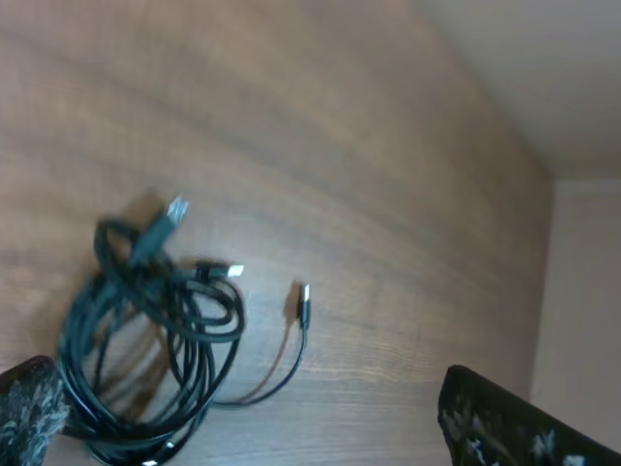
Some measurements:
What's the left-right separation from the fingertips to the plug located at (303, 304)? 3.8 centimetres right
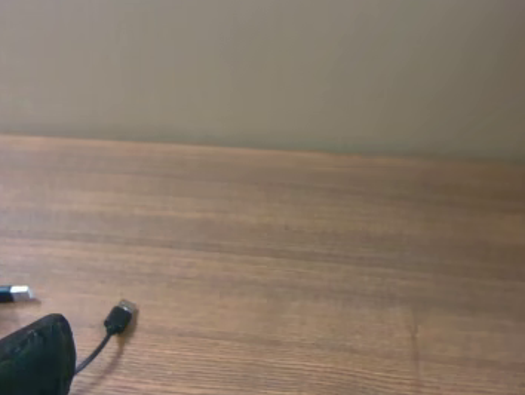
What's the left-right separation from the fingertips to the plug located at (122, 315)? 13.6 centimetres left
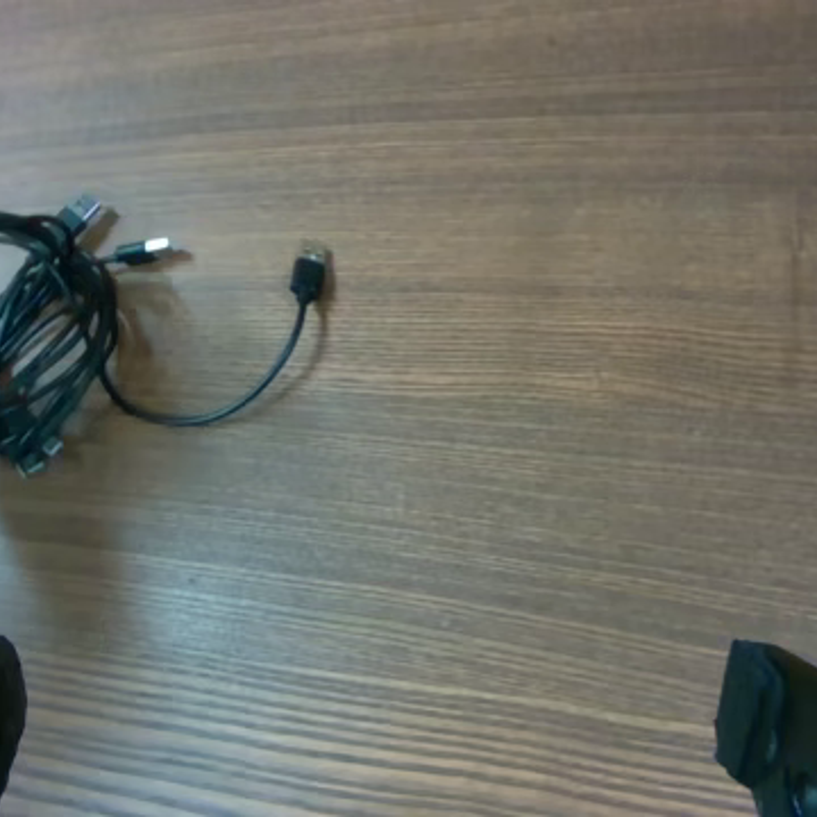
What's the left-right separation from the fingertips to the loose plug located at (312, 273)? 3.6 centimetres left
